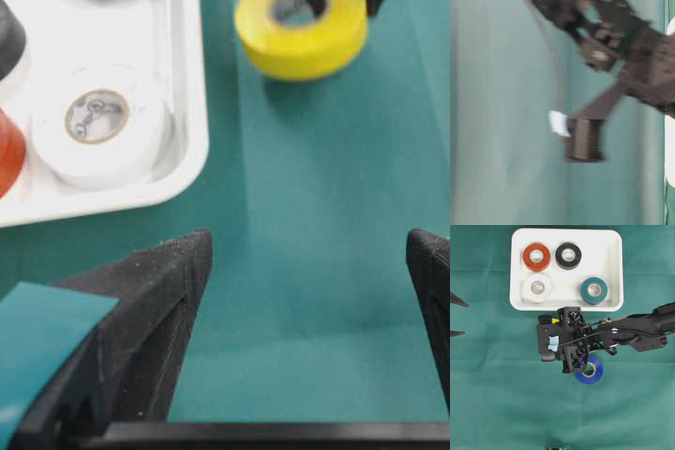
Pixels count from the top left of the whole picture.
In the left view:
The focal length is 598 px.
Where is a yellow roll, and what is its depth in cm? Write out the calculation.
Location: (301, 32)
Edge pixels: (241, 40), (364, 40)
Apparent size = 364 − 241 = 123 px
Actual size ≈ 6.1 cm
Distance from the camera = focal length × actual size ÷ apparent size = 598 × 6.1 ÷ 123 = 29.7 cm
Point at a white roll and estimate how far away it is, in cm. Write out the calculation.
Location: (98, 117)
Edge pixels: (69, 182), (133, 70)
Apparent size = √((133 − 69)² + (182 − 70)²) = 129 px
Actual size ≈ 7.0 cm
Distance from the camera = focal length × actual size ÷ apparent size = 598 × 7.0 ÷ 129 = 32.4 cm
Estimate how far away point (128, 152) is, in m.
0.307
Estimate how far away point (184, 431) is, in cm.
6.8
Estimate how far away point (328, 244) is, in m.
0.292
